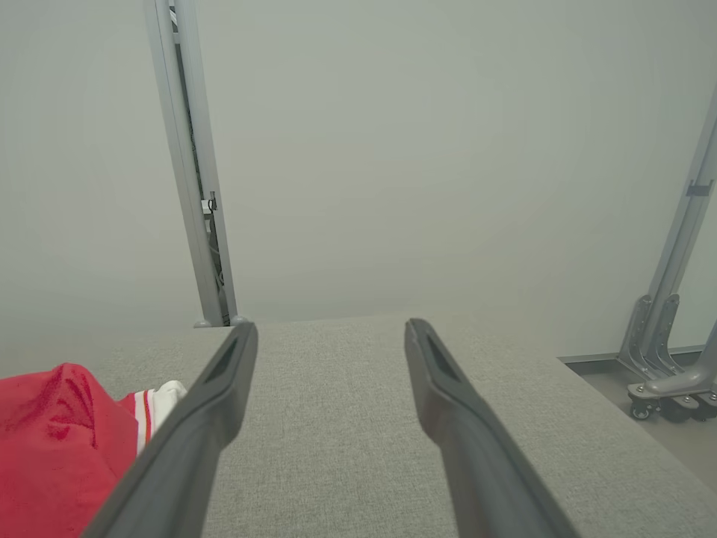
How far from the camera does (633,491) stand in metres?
0.248

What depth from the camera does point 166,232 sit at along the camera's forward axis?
0.657m

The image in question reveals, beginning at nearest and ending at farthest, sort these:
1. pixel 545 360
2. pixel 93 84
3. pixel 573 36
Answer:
pixel 545 360, pixel 93 84, pixel 573 36

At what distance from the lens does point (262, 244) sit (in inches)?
27.76

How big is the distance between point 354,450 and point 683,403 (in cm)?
91.9

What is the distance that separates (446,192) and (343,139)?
0.219 meters

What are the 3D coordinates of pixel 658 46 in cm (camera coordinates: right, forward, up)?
(53.3, 67.5, 39.6)

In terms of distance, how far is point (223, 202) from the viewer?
66.3cm

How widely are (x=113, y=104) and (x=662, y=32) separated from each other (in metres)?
0.956

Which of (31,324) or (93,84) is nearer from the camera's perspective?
(93,84)

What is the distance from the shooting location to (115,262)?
657 millimetres

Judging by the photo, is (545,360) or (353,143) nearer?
(545,360)

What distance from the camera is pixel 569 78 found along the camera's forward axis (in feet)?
2.208

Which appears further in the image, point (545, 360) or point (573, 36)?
point (573, 36)

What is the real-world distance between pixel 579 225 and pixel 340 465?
0.736 metres

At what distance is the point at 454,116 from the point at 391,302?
0.376 meters

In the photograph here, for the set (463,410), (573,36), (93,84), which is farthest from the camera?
(573,36)

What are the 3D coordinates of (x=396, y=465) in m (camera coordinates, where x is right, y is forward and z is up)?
(0.026, 0.262, -0.138)

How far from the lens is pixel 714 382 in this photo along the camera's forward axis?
80.7 centimetres

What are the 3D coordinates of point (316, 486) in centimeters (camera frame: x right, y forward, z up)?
(-2.8, 24.3, -14.5)

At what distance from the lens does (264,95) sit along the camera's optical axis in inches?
23.98

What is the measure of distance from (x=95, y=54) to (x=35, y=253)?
37.3 centimetres

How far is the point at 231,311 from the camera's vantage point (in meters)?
0.747
